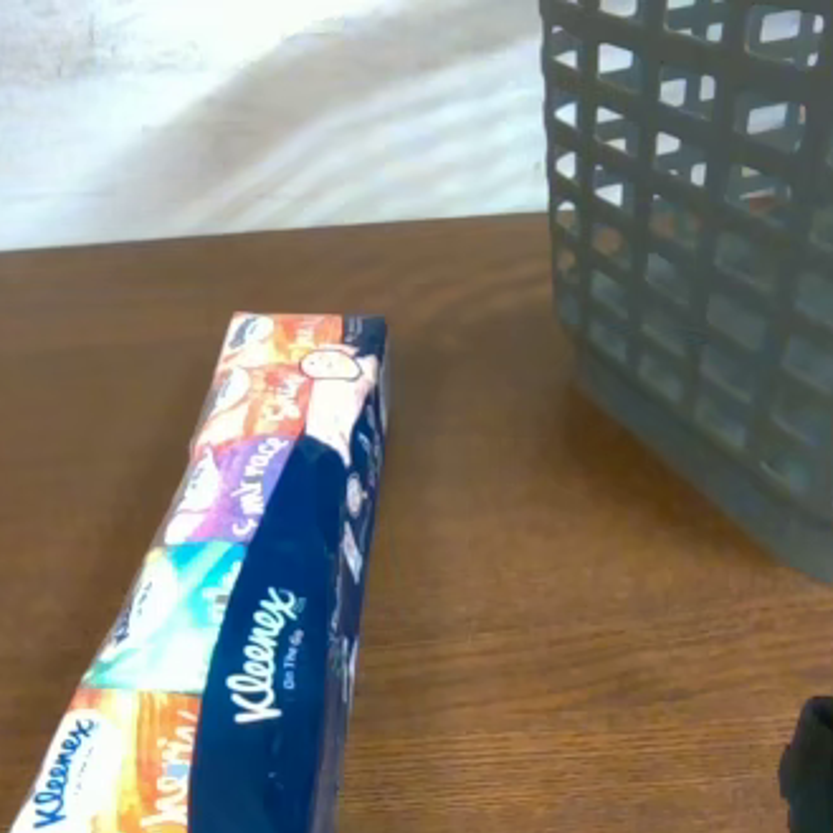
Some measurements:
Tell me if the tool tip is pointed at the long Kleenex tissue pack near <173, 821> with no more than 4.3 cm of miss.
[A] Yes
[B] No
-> B
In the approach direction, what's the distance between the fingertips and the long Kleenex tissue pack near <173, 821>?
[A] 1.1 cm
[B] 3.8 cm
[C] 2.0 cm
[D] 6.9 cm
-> D
